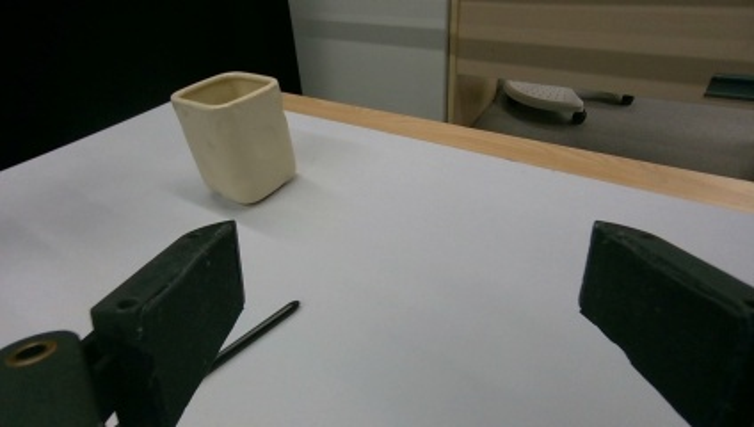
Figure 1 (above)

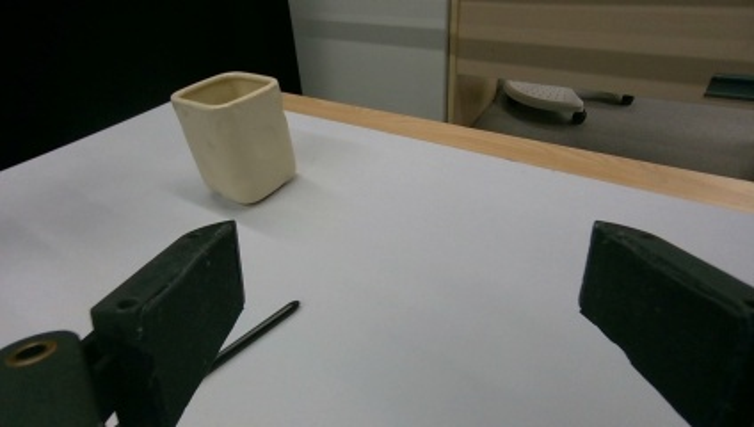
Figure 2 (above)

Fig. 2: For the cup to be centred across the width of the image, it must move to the right.
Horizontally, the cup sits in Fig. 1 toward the left.
